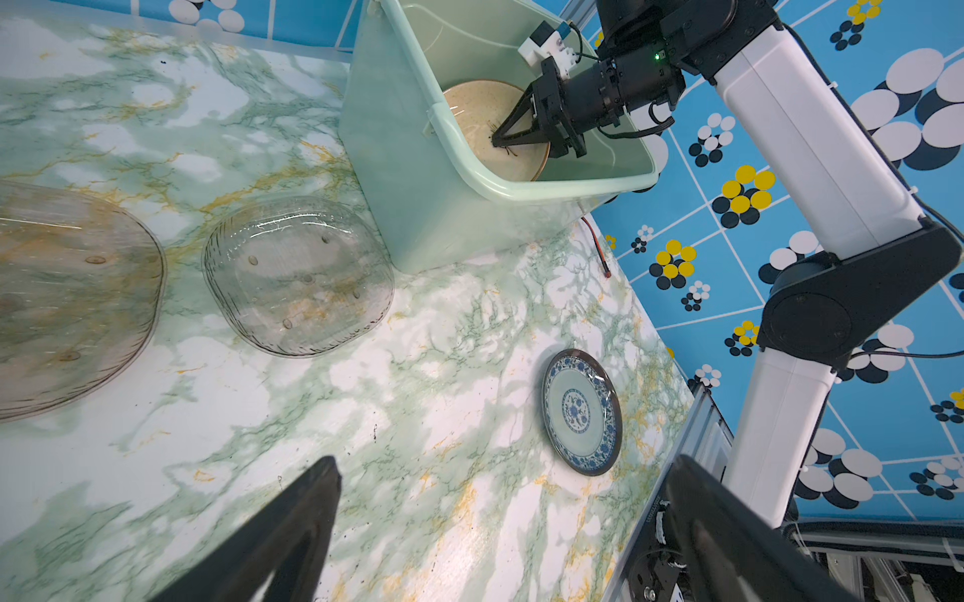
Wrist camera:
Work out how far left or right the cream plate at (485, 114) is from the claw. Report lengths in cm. left by 1.4
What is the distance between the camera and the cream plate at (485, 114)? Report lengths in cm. 40.3
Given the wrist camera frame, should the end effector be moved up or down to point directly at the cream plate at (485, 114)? up
